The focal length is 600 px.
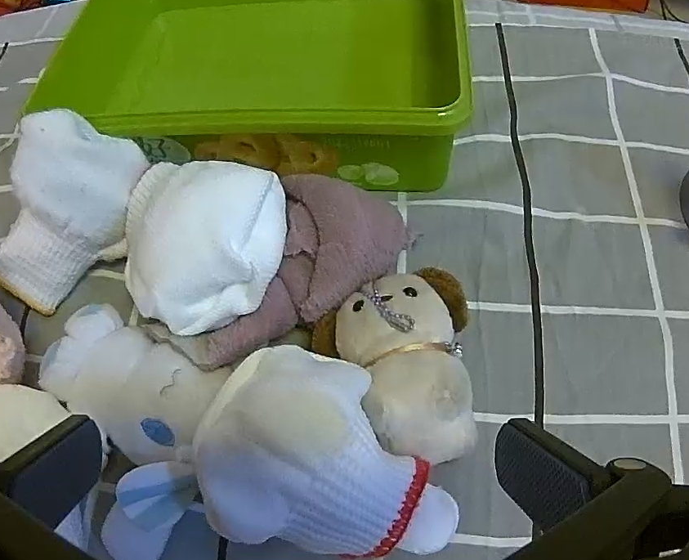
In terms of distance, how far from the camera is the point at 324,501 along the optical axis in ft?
0.671

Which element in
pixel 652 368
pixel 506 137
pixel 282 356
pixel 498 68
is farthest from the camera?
pixel 498 68

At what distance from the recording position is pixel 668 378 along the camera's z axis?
276mm

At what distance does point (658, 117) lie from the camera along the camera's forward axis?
1.175 ft

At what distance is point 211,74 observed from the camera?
1.356 feet

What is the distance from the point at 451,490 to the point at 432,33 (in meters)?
0.309

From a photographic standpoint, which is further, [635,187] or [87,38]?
[87,38]

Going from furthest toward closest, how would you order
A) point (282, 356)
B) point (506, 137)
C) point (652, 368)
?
point (506, 137) > point (652, 368) > point (282, 356)

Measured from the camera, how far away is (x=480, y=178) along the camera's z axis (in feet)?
1.124

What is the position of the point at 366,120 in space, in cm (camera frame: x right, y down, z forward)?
(1.1, -7.6, 28.7)

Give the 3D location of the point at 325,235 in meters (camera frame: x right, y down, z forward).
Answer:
(-0.008, -0.020, 0.276)

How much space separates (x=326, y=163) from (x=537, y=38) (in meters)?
0.198

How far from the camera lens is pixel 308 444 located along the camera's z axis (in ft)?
0.674

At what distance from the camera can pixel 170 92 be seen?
1.339 ft

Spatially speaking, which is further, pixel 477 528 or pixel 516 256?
pixel 516 256

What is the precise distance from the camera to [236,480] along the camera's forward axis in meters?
0.205

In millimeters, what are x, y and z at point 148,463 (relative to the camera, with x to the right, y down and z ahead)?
(-79, 75, 232)

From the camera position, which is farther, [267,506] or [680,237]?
[680,237]

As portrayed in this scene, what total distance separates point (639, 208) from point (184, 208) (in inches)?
9.93

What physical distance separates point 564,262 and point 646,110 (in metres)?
0.141

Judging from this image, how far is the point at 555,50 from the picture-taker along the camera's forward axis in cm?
39.2

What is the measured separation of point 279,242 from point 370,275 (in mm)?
50

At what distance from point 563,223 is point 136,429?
0.802 ft
